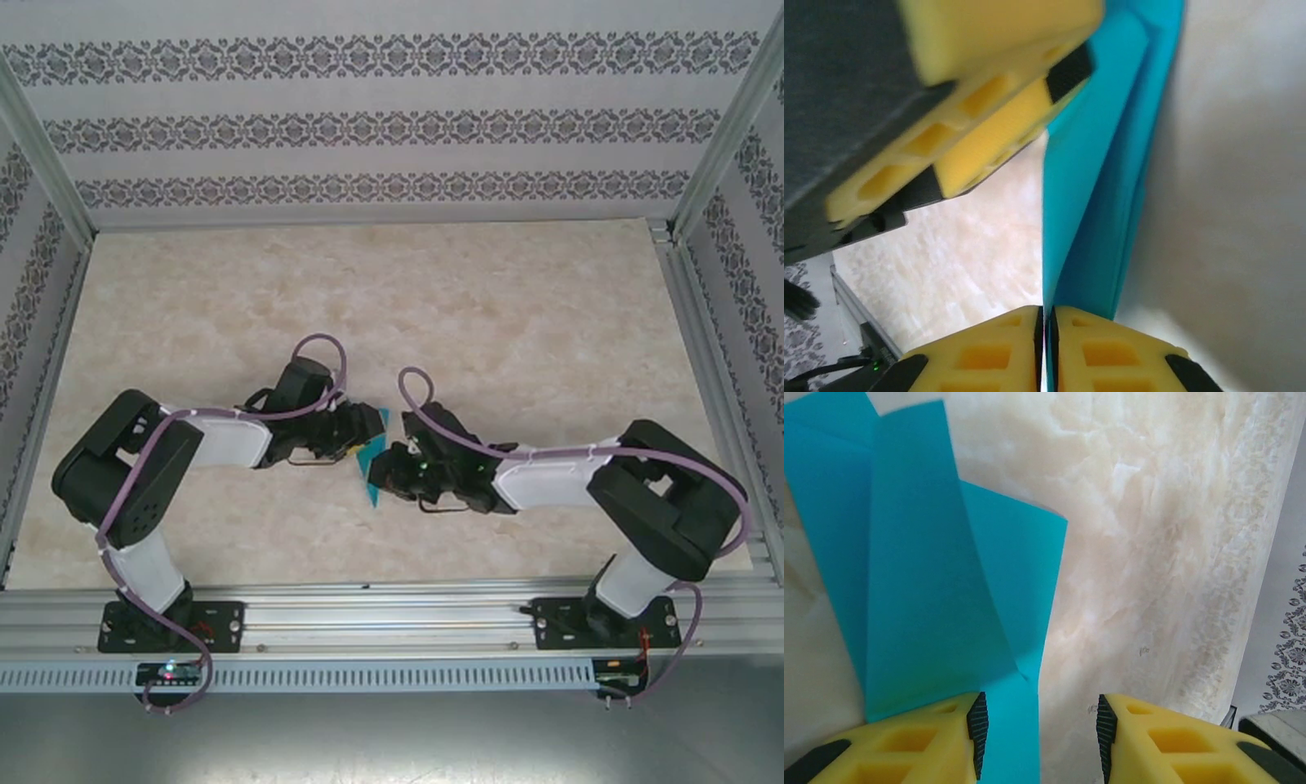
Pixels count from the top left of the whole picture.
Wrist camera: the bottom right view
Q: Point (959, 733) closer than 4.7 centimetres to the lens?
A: No.
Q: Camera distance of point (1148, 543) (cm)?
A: 16.1 centimetres from the camera.
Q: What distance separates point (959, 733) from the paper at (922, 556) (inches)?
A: I'd say 1.5 inches.
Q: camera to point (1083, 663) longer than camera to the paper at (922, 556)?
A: Yes.
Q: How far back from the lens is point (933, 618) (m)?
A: The camera is 0.076 metres from point (933, 618).
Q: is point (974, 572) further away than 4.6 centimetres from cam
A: Yes.
